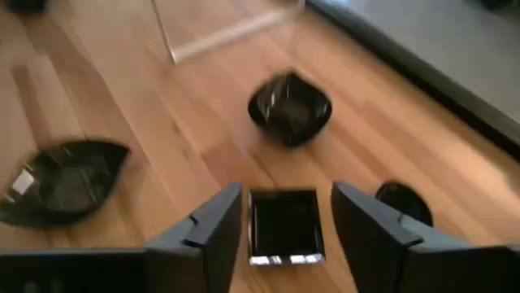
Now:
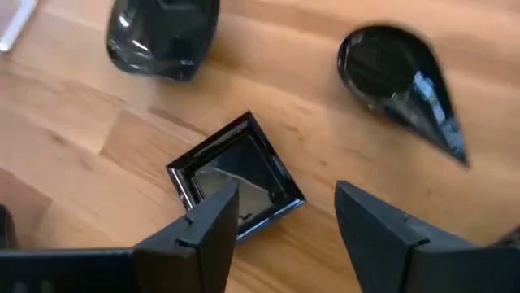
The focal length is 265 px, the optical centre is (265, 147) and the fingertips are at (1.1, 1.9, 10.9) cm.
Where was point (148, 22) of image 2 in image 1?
[277, 102]
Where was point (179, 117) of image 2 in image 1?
[265, 165]
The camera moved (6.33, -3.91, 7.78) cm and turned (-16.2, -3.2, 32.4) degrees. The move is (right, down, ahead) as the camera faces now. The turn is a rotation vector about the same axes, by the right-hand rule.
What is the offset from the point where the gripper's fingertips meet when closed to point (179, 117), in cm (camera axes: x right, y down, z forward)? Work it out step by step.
Match in image 1: (265, 165)
Lens distortion: small
Corrected for the turn = (265, 165) rotated by (16.2, 3.2, -32.4) degrees = (268, 86)
Parallax in x = 268 − 179 = 89 px
Pixels from centre = 268 − 265 = 3 px
Depth = (focal length × move right − pixels from centre × move ahead) ÷ parallax = (265 × 6.33 − 3 × 7.78) ÷ 89 = (1677.45 − 23.34) ÷ 89 = 1654.11 ÷ 89 = 18.6 cm
Right of the camera = (x − centre x) × depth ÷ focal length = (179 − 265) × 18.6 ÷ 265 = -6.0 cm
Down from the camera = (y − centre y) × depth ÷ focal length = (117 − 147) × 18.6 ÷ 265 = -2.1 cm
From the fingertips = (right, down, depth) − fingertips = (-6.0, -2.1, 18.6) − (1.1, 1.9, 10.9) = (-7.1, -4.0, 7.7) cm
Between the fingers? no
